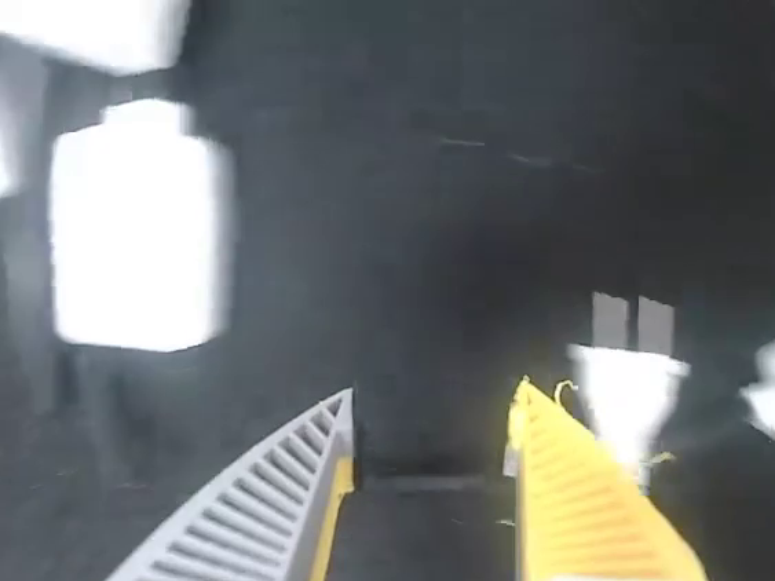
[request] Planning a pinch grasp: is the white block narrower than the 0.9 inches finger gap? True or false?
[reply] False.
[request] At what distance from the camera does the white plug appear, in inches? Roughly is fine.
[reply] Approximately 7 inches.
[request] How far back from the lens is the white block, in inches? Roughly is fine.
[reply] Approximately 6 inches.
